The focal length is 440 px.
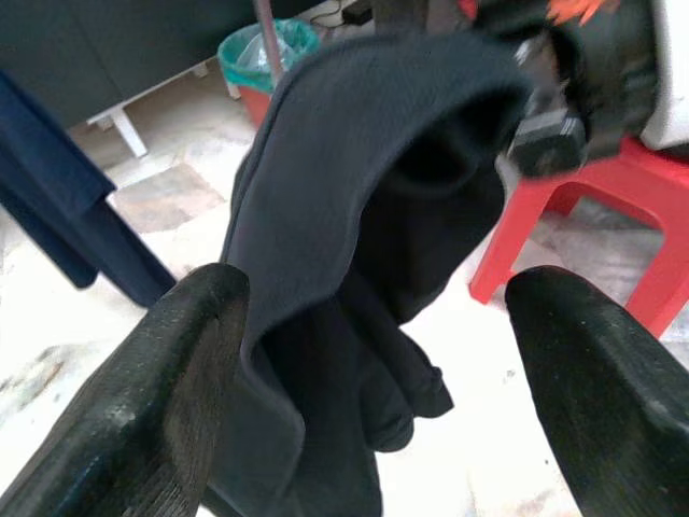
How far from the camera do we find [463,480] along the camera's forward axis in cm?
73.8

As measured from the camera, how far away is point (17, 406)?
85.0 cm

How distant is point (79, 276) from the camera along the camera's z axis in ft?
2.73

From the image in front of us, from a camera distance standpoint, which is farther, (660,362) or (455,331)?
(455,331)

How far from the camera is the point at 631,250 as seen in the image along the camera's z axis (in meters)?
0.98

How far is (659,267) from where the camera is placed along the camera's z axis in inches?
25.08

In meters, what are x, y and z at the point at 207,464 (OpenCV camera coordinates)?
(-0.025, 0.037, 0.076)

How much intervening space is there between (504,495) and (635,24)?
0.79m

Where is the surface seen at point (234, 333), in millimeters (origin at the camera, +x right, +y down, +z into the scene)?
(-23, 15, 88)

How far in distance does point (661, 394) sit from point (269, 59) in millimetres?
923

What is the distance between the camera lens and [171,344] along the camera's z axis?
0.214ft

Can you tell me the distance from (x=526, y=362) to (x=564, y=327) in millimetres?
18

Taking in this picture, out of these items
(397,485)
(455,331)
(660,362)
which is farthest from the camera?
(455,331)

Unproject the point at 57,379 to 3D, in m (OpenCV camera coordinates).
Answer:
(-0.595, 0.249, 0.875)

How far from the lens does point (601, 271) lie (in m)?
0.96

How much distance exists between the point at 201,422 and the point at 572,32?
0.13 meters

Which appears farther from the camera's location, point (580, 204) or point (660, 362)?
point (580, 204)

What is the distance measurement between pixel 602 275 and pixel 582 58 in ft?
3.18

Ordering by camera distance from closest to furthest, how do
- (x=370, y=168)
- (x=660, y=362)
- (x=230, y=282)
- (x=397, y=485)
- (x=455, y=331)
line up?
(x=660, y=362), (x=230, y=282), (x=370, y=168), (x=397, y=485), (x=455, y=331)

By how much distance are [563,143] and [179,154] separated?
1.29 metres

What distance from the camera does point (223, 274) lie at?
8.9cm

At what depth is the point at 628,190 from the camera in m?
0.61

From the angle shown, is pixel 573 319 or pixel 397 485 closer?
pixel 573 319
